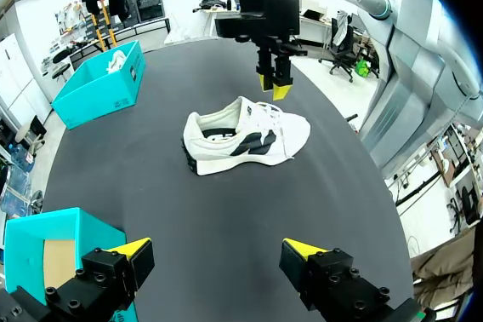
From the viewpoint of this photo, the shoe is 32 centimetres away.
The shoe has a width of 13 centimetres.
